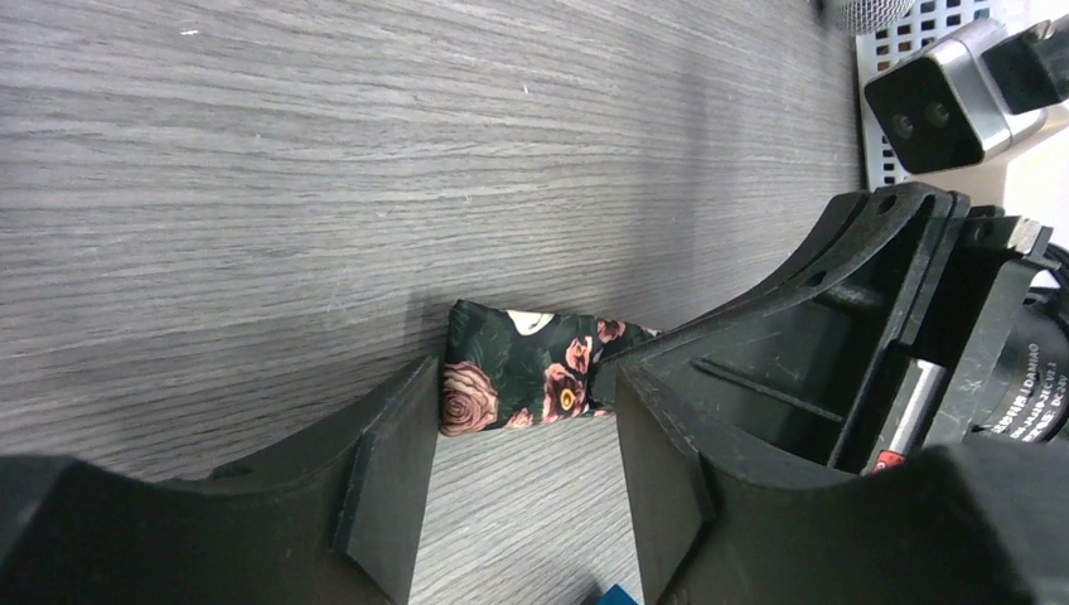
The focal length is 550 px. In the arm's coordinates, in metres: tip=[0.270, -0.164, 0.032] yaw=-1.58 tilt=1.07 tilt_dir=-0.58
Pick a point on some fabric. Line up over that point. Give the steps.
Fabric: at (521, 356)
Where the gripper would land: (504, 367)
Gap right in the picture ≈ 0.007 m
Gap up in the picture ≈ 0.003 m
Picture right, in the arm's axes = (cos(yaw), sin(yaw)) = (cos(-1.58), sin(-1.58)) = (-0.009, -1.000)
Picture up, in the arm's axes = (-sin(yaw), cos(yaw)) = (1.000, -0.009)
Move = gap right × picture right + gap up × picture up = 0.007 × (-0.009, -1.000) + 0.003 × (1.000, -0.009) = (0.003, -0.007) m
New position = tip + move = (0.270, -0.164) + (0.003, -0.007) = (0.273, -0.171) m
Distance to move = √(0.003² + (-0.007)²) = 0.008 m
Lined up before the move (within 0.02 m)? 0.008 < 0.02, so yes
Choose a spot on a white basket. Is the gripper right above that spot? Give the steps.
White basket: at (881, 44)
Where the gripper would land: (504, 367)
Gap right in the picture ≈ 0.323 m
Gap up in the picture ≈ 0.184 m
Picture right, in the arm's axes = (cos(yaw), sin(yaw)) = (cos(-1.58), sin(-1.58)) = (-0.009, -1.000)
Picture up, in the arm's axes = (-sin(yaw), cos(yaw)) = (1.000, -0.009)
Move = gap right × picture right + gap up × picture up = 0.323 × (-0.009, -1.000) + 0.184 × (1.000, -0.009) = (0.181, -0.325) m
New position = tip + move = (0.270, -0.164) + (0.181, -0.325) = (0.451, -0.489) m
Distance to move = √(0.181² + (-0.325)²) = 0.372 m
Lined up (within 0.02 m)? 0.372 ≥ 0.02, so no
